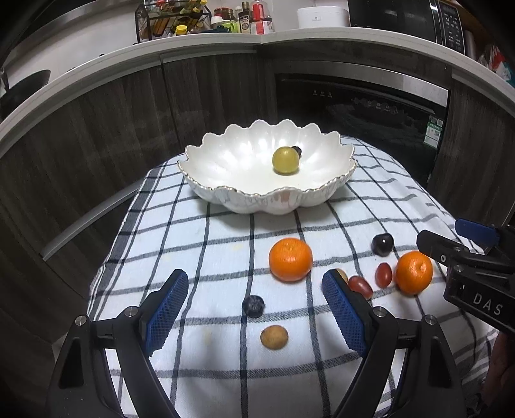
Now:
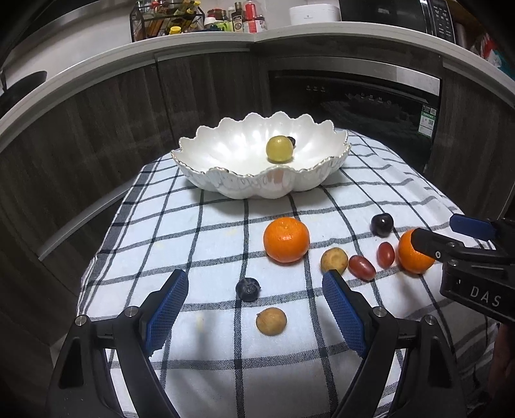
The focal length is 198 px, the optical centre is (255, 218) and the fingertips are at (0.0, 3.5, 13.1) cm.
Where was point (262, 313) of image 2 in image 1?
[266, 329]
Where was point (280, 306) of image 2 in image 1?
[282, 323]
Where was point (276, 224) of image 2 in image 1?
[281, 245]
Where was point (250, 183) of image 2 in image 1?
[257, 201]
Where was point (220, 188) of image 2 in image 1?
[226, 204]
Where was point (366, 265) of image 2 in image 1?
[364, 286]
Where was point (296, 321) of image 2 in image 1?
[297, 337]
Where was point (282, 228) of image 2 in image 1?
[287, 250]
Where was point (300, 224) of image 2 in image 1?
[304, 245]
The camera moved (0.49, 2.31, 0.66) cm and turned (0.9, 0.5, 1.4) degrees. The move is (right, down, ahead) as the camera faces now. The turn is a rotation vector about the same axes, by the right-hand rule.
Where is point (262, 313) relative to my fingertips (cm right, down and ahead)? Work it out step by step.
Same point in image 1: (266, 329)
Lens distortion: too large to triangulate
Depth ≈ 13.6 cm
Right of the camera ≈ 0.5 cm
Down from the camera ≈ 7.0 cm
From the fingertips = (right, down, depth) - fingertips = (0.5, 7.0, 13.6) - (0.0, 3.5, 13.1) = (0.5, 3.5, 0.5) cm
Between the fingers? no
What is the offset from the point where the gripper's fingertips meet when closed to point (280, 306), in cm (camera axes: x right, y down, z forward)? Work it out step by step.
Same point in image 1: (282, 323)
Lens distortion: too large to triangulate
Depth ≈ 15.4 cm
Right of the camera ≈ 2.1 cm
Down from the camera ≈ 7.3 cm
From the fingertips = (right, down, depth) - fingertips = (2.1, 7.3, 15.4) - (0.0, 3.5, 13.1) = (2.1, 3.8, 2.3) cm
Between the fingers? no
